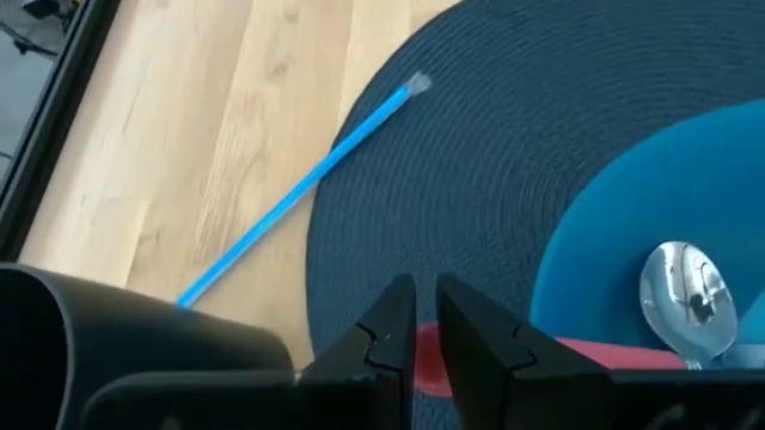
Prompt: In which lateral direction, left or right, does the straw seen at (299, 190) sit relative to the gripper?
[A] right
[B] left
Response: [B]

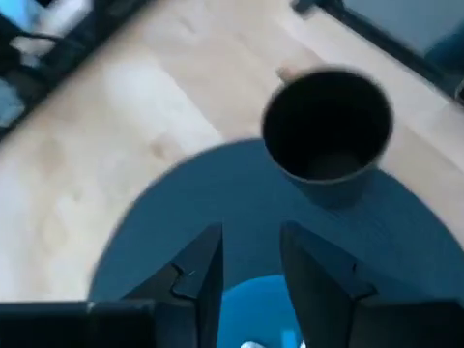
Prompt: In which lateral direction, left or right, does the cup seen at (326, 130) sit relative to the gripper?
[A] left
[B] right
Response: [B]

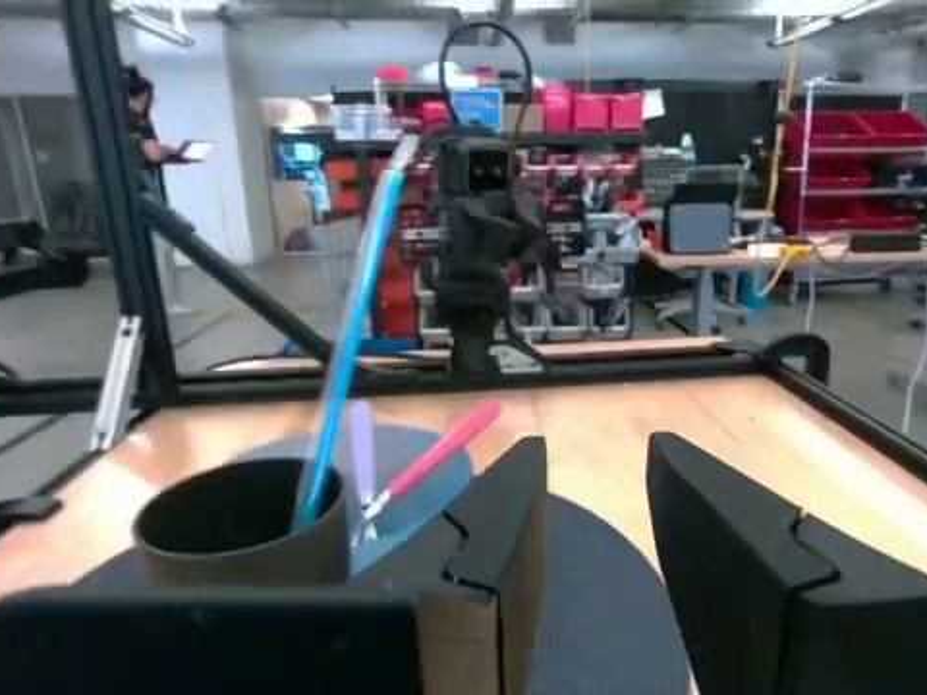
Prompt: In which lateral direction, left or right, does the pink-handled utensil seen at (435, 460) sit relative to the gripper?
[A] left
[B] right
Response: [A]

